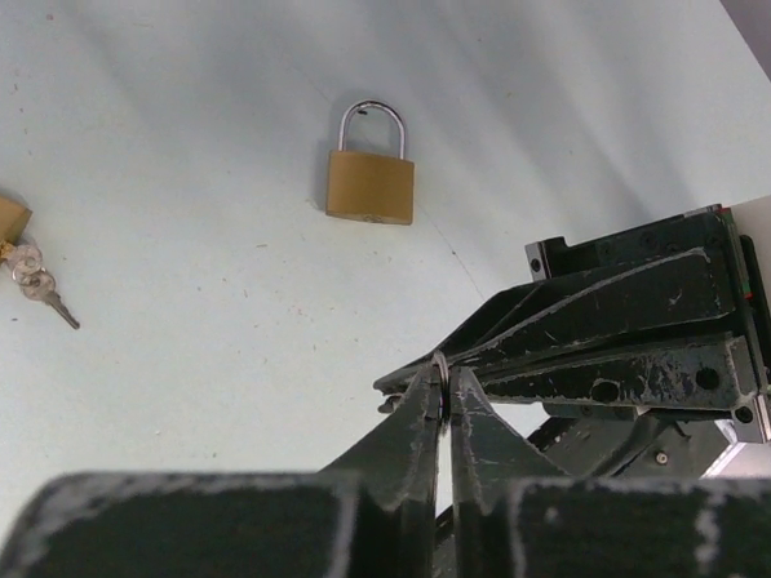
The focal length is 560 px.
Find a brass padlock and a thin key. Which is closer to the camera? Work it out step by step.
Brass padlock: at (370, 187), depth ≈ 42.2 cm
Thin key: at (39, 284), depth ≈ 35.8 cm
Comparison: 35.8 < 42.2
Answer: thin key
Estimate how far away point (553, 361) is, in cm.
19.1
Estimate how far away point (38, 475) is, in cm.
34.5
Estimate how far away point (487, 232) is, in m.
0.468
